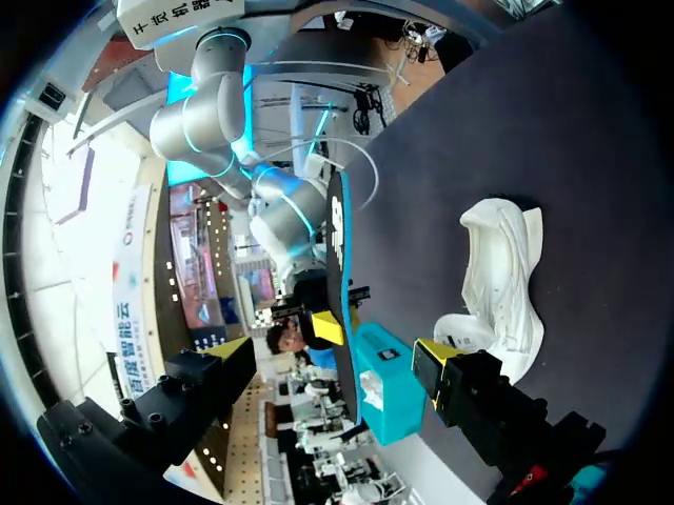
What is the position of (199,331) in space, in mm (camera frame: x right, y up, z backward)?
(-4299, -2358, -5856)

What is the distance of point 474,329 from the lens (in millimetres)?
237

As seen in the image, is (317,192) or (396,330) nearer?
(317,192)

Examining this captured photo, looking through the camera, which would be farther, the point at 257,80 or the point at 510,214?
the point at 257,80

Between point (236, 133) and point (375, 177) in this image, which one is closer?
point (236, 133)

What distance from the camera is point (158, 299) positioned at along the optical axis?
455.6 cm

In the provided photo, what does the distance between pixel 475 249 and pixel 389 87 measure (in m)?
2.09

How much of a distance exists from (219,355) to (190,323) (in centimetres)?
751.7

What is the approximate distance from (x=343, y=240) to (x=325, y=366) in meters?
1.45

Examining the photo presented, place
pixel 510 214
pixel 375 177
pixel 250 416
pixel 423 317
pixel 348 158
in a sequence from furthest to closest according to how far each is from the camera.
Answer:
pixel 250 416, pixel 348 158, pixel 375 177, pixel 423 317, pixel 510 214

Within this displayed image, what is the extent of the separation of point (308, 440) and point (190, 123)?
246.42 inches

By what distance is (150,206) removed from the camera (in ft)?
14.35

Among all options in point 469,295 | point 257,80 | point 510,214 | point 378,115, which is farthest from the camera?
point 378,115

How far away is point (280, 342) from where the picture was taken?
1439 millimetres

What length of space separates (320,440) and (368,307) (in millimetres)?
5393

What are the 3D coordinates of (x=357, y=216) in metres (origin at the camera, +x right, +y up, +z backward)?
(0.089, 0.165, -0.873)

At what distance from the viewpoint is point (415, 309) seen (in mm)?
558

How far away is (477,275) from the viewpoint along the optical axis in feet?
0.82

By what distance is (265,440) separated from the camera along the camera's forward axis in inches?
187.45

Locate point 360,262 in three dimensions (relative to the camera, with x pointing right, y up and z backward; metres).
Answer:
(0.105, -0.020, -0.912)

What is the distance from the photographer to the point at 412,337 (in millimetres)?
580

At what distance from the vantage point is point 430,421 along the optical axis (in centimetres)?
48.4

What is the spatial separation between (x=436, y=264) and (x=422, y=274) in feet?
0.21
